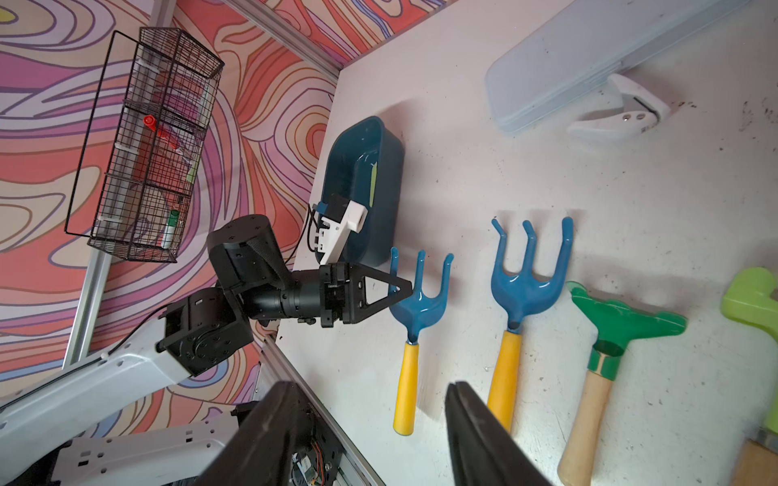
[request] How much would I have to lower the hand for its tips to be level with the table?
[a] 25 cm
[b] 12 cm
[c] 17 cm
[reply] a
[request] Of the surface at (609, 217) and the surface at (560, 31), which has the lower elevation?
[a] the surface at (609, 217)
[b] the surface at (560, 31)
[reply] a
